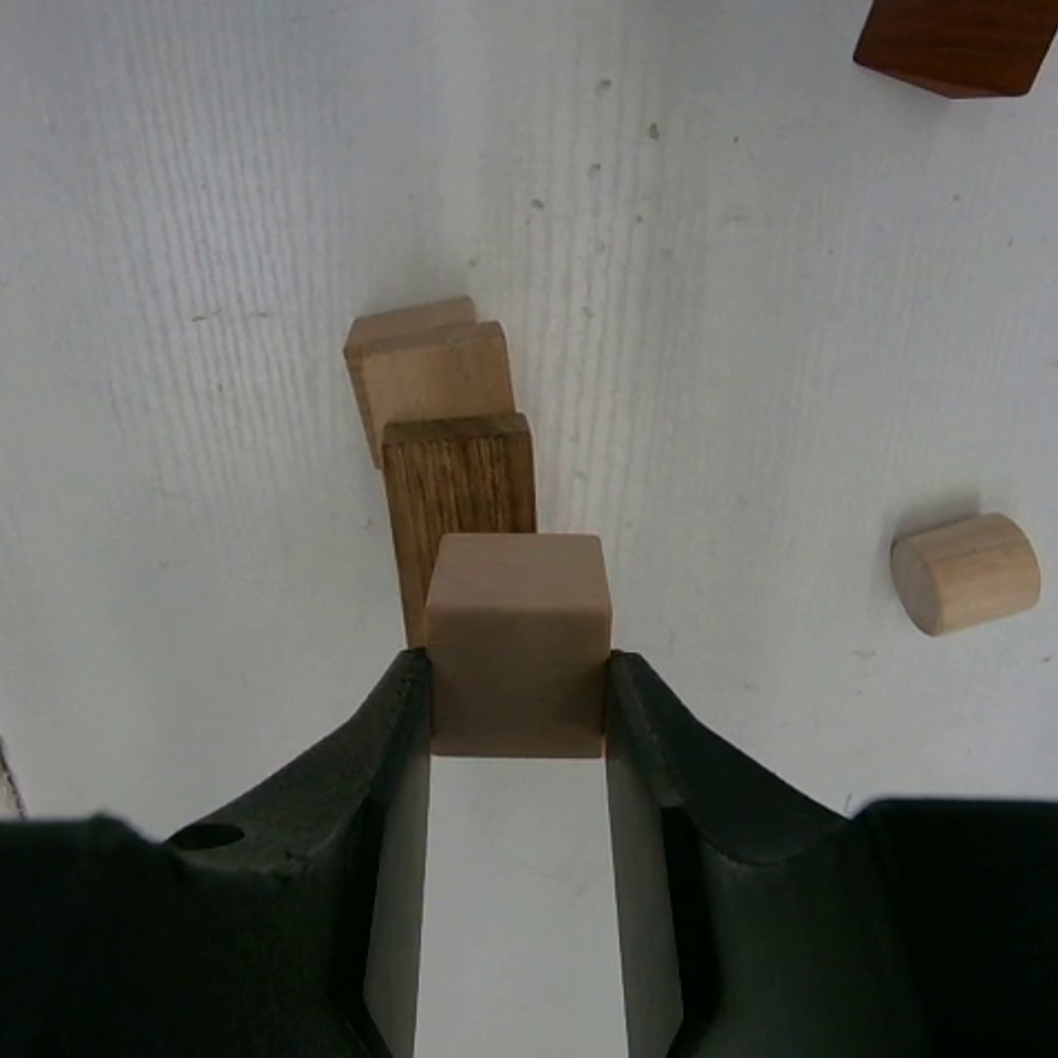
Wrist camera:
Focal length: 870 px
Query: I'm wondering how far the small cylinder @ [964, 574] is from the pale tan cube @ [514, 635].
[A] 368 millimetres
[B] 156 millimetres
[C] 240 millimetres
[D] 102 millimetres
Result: B
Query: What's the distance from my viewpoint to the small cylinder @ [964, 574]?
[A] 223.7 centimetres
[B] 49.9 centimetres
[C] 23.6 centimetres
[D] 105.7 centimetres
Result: C
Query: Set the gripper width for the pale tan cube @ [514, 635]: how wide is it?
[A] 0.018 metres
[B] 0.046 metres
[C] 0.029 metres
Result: C
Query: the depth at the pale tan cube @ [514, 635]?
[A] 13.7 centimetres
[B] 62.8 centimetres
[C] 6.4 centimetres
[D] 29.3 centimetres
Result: A
